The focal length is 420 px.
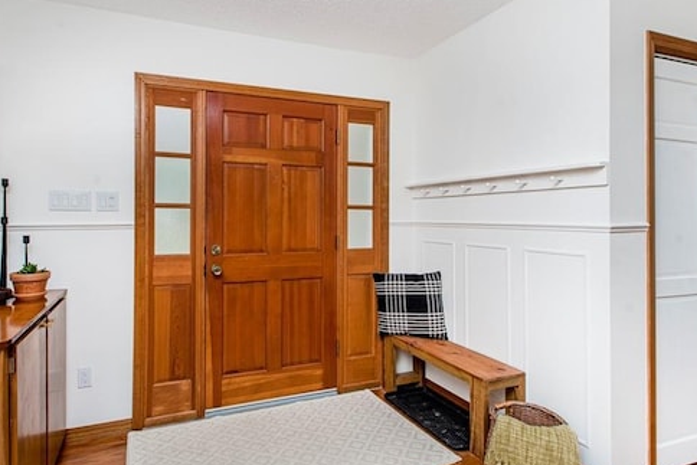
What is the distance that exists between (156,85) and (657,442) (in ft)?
10.6

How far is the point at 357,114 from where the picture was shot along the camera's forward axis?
120 inches

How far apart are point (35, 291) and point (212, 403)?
126 cm

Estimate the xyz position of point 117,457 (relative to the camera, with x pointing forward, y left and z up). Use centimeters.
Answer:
(213, 123, -119)

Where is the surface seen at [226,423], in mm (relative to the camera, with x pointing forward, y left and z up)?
(2466, 736, -1149)

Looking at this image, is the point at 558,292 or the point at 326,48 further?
the point at 326,48

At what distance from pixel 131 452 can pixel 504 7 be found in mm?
3189

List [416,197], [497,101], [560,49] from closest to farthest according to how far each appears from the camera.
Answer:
[560,49]
[497,101]
[416,197]

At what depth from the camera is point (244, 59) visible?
2.66 metres

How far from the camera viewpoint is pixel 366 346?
308 centimetres

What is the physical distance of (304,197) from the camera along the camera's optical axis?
2.86 meters

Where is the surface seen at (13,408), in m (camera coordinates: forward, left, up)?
(1.30, 1.11, -0.58)

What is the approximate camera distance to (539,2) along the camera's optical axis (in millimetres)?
2223

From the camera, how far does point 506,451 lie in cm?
192

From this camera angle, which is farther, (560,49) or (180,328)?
(180,328)

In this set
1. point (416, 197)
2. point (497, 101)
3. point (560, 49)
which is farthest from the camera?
point (416, 197)

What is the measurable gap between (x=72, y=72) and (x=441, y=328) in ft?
9.02

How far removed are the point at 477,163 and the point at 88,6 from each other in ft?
8.08

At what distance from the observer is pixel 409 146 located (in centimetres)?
324

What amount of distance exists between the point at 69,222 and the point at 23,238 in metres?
0.24

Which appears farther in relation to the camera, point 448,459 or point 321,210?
point 321,210

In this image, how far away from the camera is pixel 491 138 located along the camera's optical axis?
2.55 metres

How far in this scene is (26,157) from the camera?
84.2 inches
